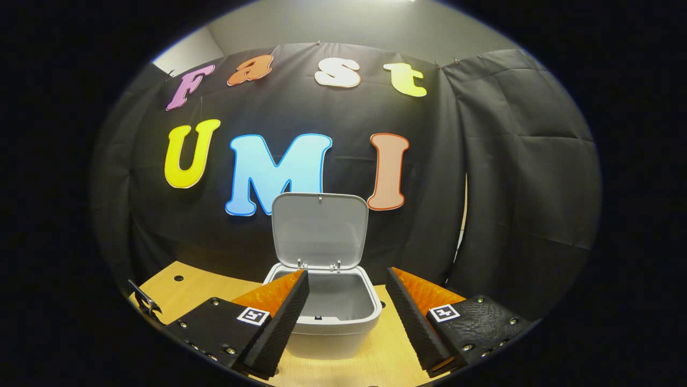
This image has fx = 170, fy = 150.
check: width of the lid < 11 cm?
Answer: no
